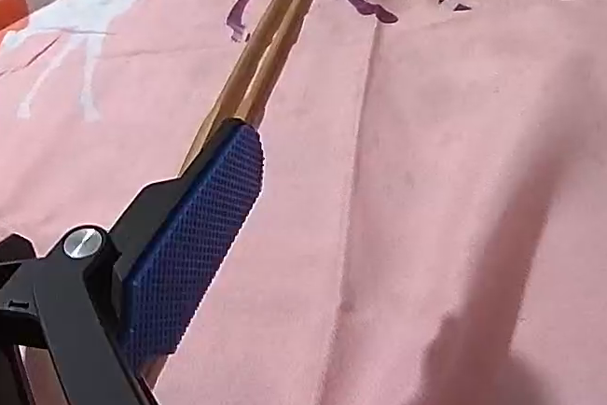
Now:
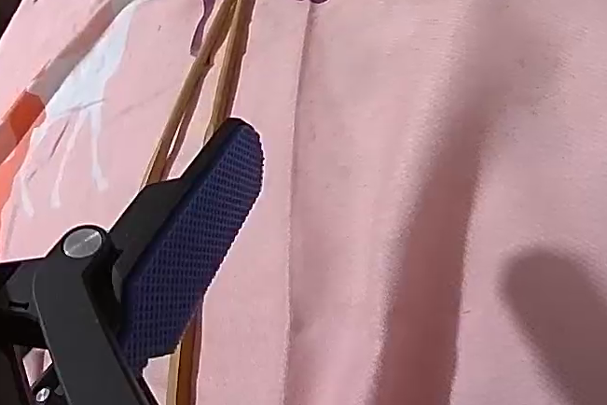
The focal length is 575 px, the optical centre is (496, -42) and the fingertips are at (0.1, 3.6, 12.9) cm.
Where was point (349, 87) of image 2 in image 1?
[417, 107]
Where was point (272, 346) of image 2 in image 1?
[307, 323]
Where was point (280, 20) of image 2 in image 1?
[339, 27]
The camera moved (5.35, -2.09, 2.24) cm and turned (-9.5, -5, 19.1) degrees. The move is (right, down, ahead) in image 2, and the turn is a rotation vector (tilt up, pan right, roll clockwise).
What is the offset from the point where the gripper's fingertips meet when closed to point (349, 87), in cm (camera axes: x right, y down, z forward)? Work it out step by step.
Match in image 1: (417, 107)
Lens distortion: small
Corrected for the turn = (417, 107) rotated by (9.5, 5, -19.1) degrees = (504, 18)
Disparity in x = 504 − 349 = 155 px
Pixels from centre = 504 − 496 = 8 px
Depth = (focal length × move right − pixels from centre × move ahead) ÷ disparity = (575 × 5.35 − 8 × 2.24) ÷ 155 = (3076.25 − 17.92) ÷ 155 = 3058.33 ÷ 155 = 19.7 cm
Right of the camera ≈ -5.2 cm
Down from the camera ≈ 4.6 cm
From the fingertips = (right, down, depth) − fingertips = (-5.2, 4.6, 19.7) − (0.1, 3.6, 12.9) = (-5.3, 1.0, 6.8) cm
Would closing now pinch that exact spot? no
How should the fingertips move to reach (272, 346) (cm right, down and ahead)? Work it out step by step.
Match in image 1: (307, 323)
Lens distortion: too large to triangulate
Depth by eye ≈ 12.9 cm
Right of the camera ≈ -6.5 cm
Down from the camera ≈ 11.2 cm
From the fingertips = (right, down, depth) − fingertips = (-6.5, 11.2, 12.9) − (0.1, 3.6, 12.9) = (-6.6, 7.6, 0.0) cm
Would closing now pinch that exact spot? no
